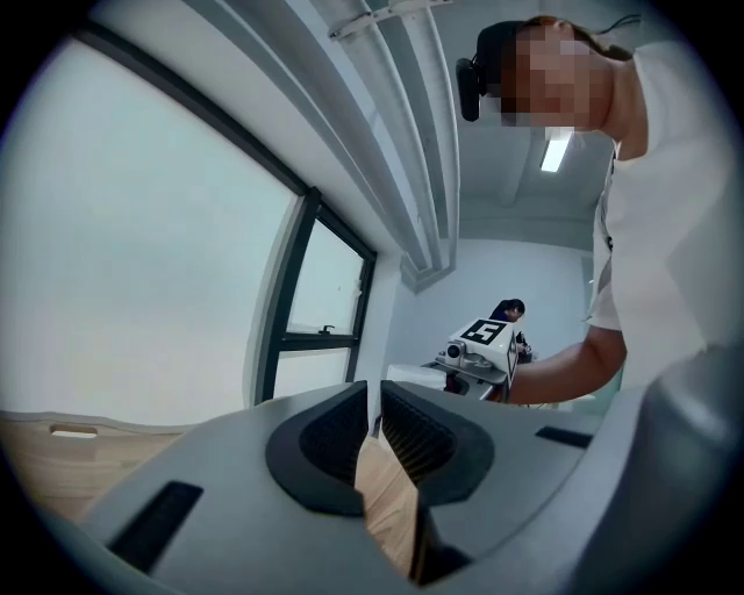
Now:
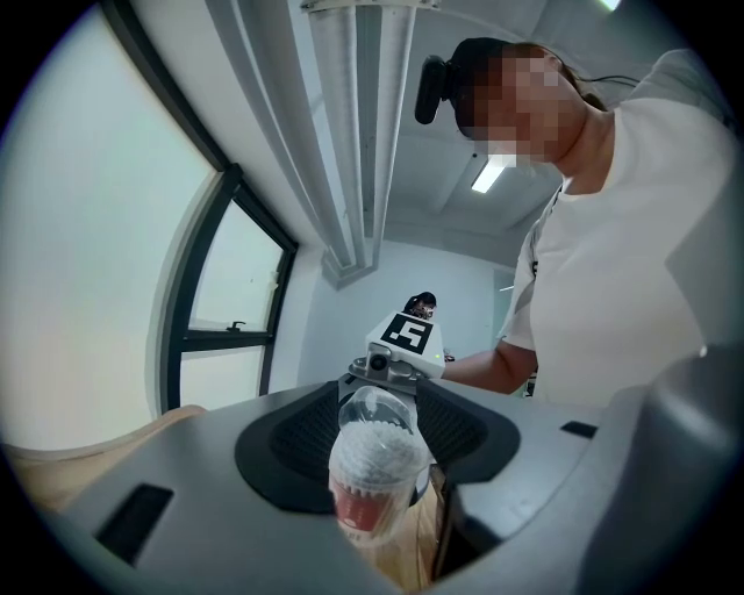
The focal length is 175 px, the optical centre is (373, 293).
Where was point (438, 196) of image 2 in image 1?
[508, 184]
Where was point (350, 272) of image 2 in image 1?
[427, 275]
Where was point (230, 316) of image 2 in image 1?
[322, 321]
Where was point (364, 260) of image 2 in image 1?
[441, 262]
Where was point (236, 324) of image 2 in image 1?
[326, 328]
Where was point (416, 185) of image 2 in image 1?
[483, 176]
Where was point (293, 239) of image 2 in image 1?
[372, 249]
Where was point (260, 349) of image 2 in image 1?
[347, 350]
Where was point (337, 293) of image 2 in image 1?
[416, 296]
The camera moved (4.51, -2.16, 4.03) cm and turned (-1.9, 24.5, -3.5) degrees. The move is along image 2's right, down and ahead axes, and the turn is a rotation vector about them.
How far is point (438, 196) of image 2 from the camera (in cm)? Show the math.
Same point in image 1: (508, 184)
Lens distortion: too large to triangulate
Estimated depth: about 246.1 cm
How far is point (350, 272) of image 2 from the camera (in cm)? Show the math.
Same point in image 1: (427, 275)
Lens distortion: small
Without the rotation = (427, 275) rotated by (1.9, -24.5, 3.5) degrees = (352, 271)
Shift in x = 352 - 350 = 2 px, too small to triangulate
Estimated depth: about 255.3 cm
